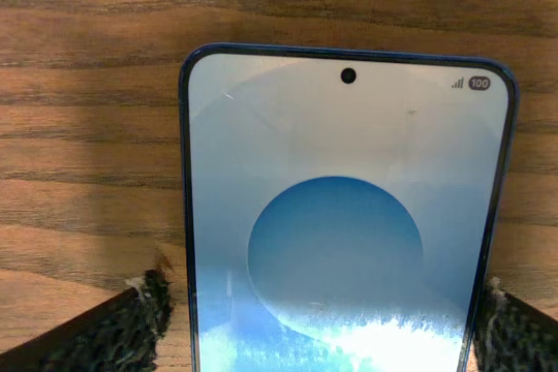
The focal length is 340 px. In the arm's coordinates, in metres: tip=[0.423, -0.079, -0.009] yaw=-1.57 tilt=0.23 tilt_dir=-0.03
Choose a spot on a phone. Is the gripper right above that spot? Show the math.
Phone: pixel (345, 143)
Spot straight below the gripper: (318, 305)
Offset right in the picture ≈ 0.005 m
Offset up in the picture ≈ 0.046 m
Picture right, in the arm's axes = (cos(yaw), sin(yaw)) = (cos(-1.57), sin(-1.57)) = (0.001, -1.000)
Picture up, in the arm's axes = (-sin(yaw), cos(yaw)) = (1.000, 0.001)
Move = offset right · picture right + offset up · picture up = 0.005 · (0.001, -1.000) + 0.046 · (1.000, 0.001) = (0.046, -0.005) m
Goal = tip + move = (0.423, -0.079) + (0.046, -0.005) = (0.469, -0.084) m
Length of the move = √(0.046² + (-0.005)²) = 0.046 m
Lined up (within 0.02 m)? 0.046 ≥ 0.02, so no
